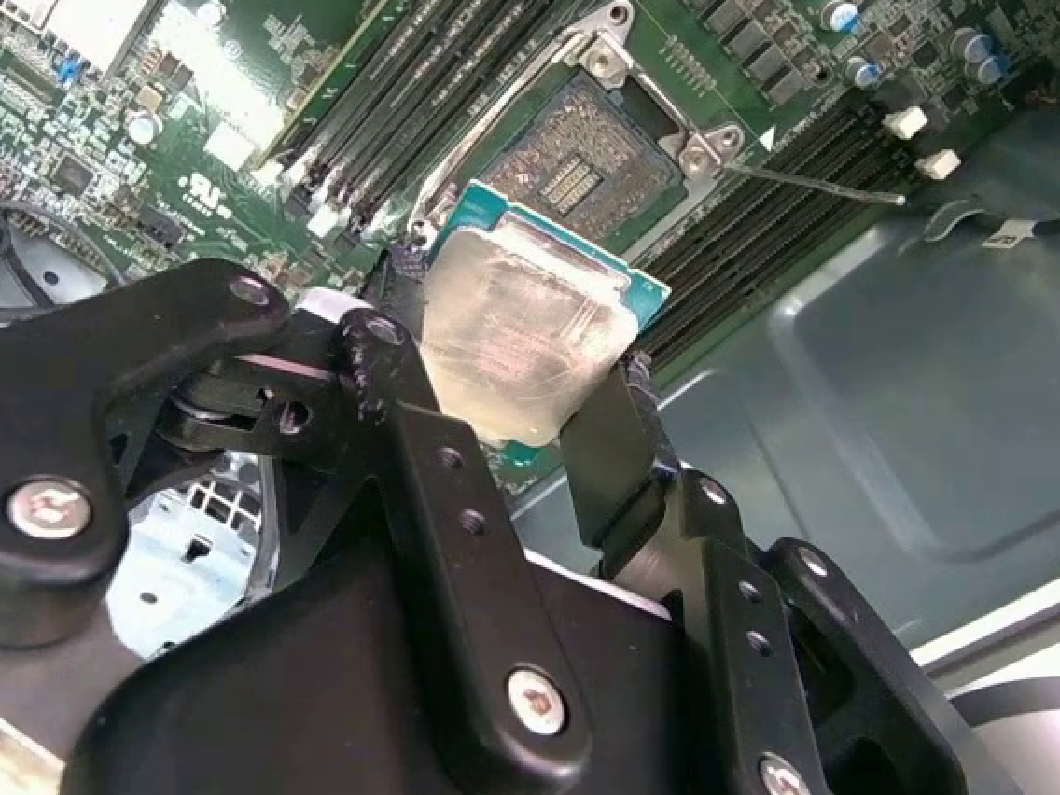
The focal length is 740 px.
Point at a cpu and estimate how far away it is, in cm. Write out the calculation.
Position in the image: (529, 340)
Edge pixels: (425, 277), (602, 378)
Size in pixels = √((602 − 425)² + (378 − 277)²) = 204 px
Actual size ≈ 4.1 cm
Depth = focal length × actual size / size in pixels = 740 × 4.1 / 204 = 14.9 cm
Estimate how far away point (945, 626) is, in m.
0.16
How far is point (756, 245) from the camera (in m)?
0.27
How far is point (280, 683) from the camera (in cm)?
6.0
